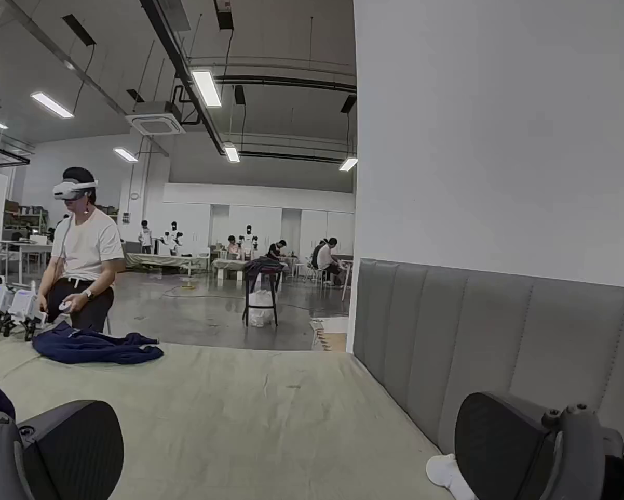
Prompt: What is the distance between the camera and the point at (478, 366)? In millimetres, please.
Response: 444 mm

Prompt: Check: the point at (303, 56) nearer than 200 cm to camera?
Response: no

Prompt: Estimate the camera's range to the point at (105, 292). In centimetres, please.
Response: 133 cm

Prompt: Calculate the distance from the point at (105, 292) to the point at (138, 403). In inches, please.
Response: 41 in

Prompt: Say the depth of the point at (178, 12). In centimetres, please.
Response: 393 cm

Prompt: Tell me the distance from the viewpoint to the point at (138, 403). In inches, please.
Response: 22 in

